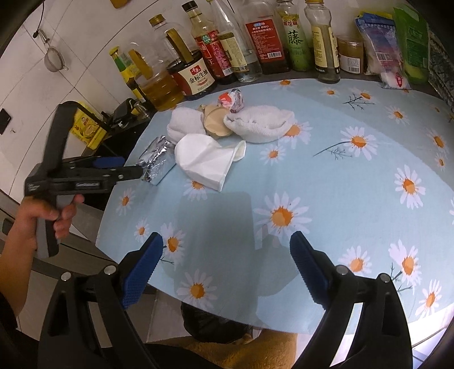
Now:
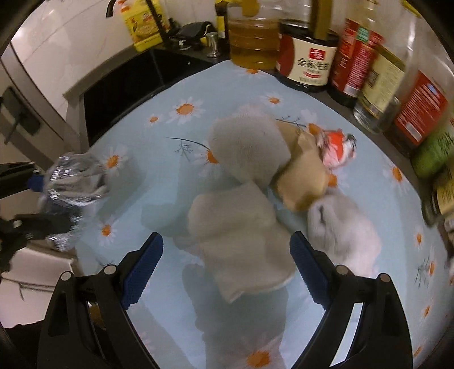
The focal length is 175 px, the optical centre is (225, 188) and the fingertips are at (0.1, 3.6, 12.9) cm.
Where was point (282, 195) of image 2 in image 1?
[214, 132]
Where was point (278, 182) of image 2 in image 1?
[206, 127]
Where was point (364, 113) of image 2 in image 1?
[244, 75]
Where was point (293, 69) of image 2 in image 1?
[191, 88]
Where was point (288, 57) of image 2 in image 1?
[185, 84]
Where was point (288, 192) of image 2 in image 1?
[215, 129]
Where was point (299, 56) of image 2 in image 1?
[188, 78]
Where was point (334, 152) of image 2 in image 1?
[225, 101]
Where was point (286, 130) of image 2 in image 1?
[198, 111]
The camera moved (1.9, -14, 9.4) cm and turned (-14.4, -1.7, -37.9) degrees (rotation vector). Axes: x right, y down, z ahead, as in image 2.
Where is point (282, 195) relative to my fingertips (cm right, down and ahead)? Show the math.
Same point in image 1: (214, 132)
Lens distortion: small
With the camera's turn undone = (214, 132) rotated by (14.4, 1.7, 37.9) degrees = (274, 89)
Disparity in y = 89 - 195 = -106 px
Pixels from centre = 89 - 188 = -99 px
Depth = (focal length · move down - pixels from centre · move ahead) / disparity = (175 · (-14) - (-99) · 9.4) / (-106) = (-2450 - (-930.6)) / (-106) = -1519.4 / (-106) = 14.3 cm
Right of the camera ≈ 4.9 cm
Down from the camera ≈ 0.6 cm
From the fingertips = (right, down, depth) - fingertips = (4.9, 0.6, 14.3) - (0.1, 3.6, 12.9) = (4.8, -3.0, 1.4) cm
Is that point where the fingertips would close? no
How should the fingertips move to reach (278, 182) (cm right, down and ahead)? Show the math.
Same point in image 1: (206, 127)
Lens distortion: small
With the camera's turn undone = (206, 127) rotated by (14.4, 1.7, 37.9) degrees = (271, 78)
Disparity in y = 78 - 182 = -104 px
Pixels from centre = 78 - 188 = -110 px
Depth = (focal length · move down - pixels from centre · move ahead) / disparity = (175 · (-14) - (-110) · 9.4) / (-104) = (-2450 - (-1034)) / (-104) = -1416 / (-104) = 13.6 cm
Right of the camera ≈ 4.4 cm
Down from the camera ≈ -0.5 cm
From the fingertips = (right, down, depth) - fingertips = (4.4, -0.5, 13.6) - (0.1, 3.6, 12.9) = (4.3, -4.1, 0.7) cm
Is that point where the fingertips would close? no
